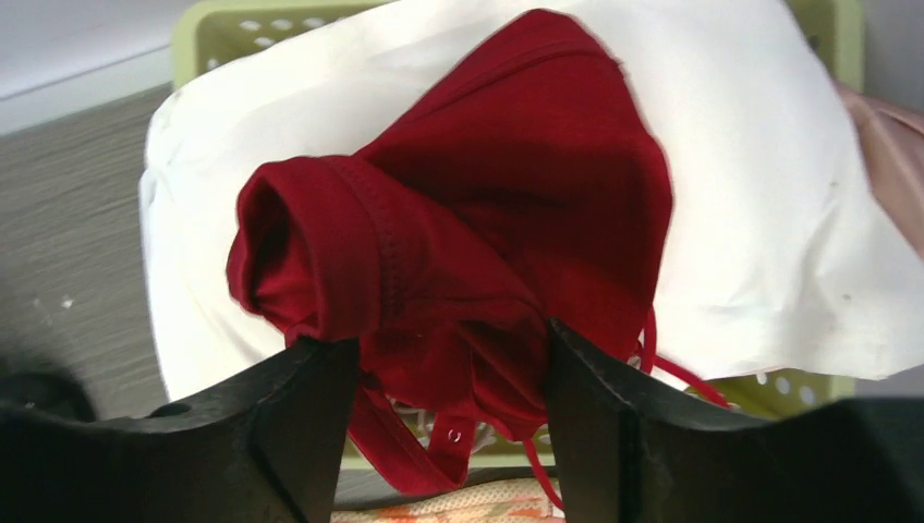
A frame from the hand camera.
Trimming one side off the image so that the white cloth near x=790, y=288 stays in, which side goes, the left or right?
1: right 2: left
2

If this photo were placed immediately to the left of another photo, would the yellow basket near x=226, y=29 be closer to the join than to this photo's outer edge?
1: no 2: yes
1

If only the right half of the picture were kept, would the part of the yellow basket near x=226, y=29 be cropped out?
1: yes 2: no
1

